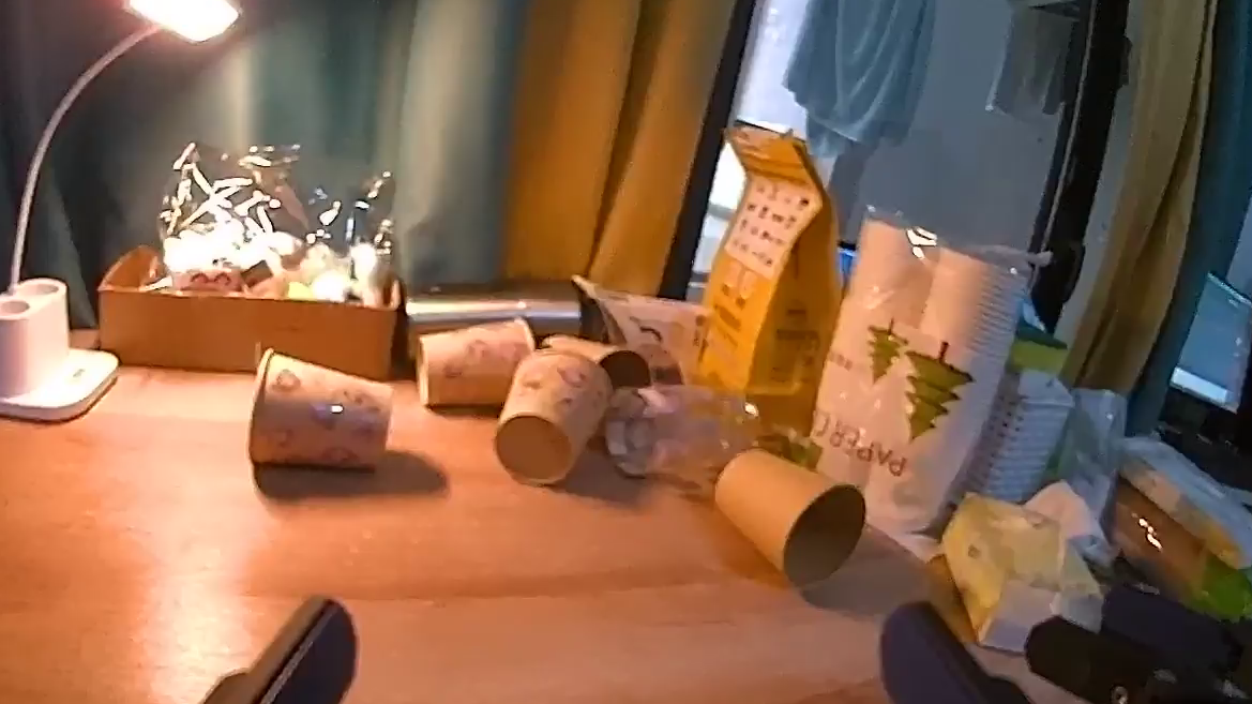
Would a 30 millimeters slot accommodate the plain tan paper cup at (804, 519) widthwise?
No
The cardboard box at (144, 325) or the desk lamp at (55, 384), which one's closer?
The desk lamp
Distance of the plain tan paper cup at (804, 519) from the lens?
Around 397 millimeters
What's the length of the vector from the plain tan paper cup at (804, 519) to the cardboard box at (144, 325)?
Around 509 millimeters
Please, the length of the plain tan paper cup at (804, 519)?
Around 98 millimeters
